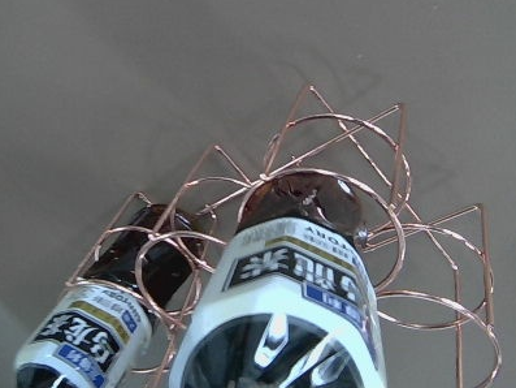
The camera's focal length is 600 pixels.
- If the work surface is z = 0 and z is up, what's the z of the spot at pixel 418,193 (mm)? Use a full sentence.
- Relative to the work surface, the height of the spot at pixel 418,193 is 0 mm.
